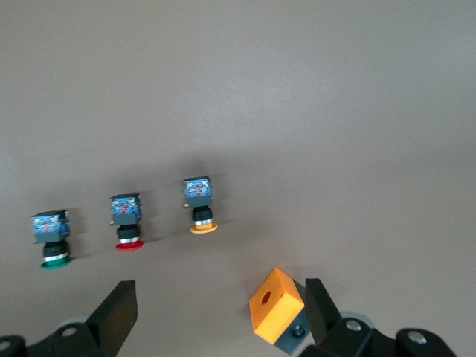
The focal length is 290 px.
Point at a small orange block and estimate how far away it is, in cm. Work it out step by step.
Position in the image: (277, 303)
Opposite edges: (254, 331), (294, 281)
Span in the image = sqrt((294 - 254)^2 + (331 - 281)^2) = 64 px
Real span ≈ 9.0 cm
Depth = focal length * real span / span in the image = 290 * 9.0 / 64 = 40.8 cm
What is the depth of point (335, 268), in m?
0.46
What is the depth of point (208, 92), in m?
0.41
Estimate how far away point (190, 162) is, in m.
0.42
